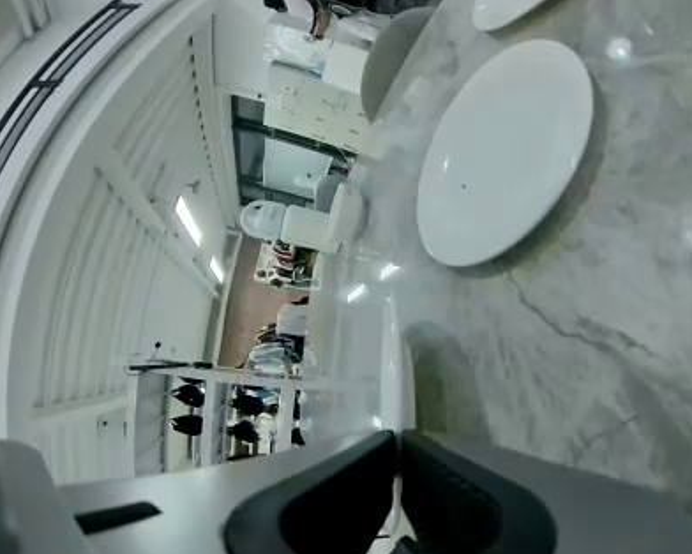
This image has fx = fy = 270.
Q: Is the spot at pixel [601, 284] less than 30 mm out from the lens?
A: no
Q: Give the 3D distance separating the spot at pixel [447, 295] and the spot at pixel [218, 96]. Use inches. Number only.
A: 167.5
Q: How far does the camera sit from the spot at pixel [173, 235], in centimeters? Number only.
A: 337.2
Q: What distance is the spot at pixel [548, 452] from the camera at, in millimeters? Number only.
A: 71
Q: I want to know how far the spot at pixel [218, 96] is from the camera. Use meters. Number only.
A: 3.164
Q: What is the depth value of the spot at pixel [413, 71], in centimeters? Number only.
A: 34.8
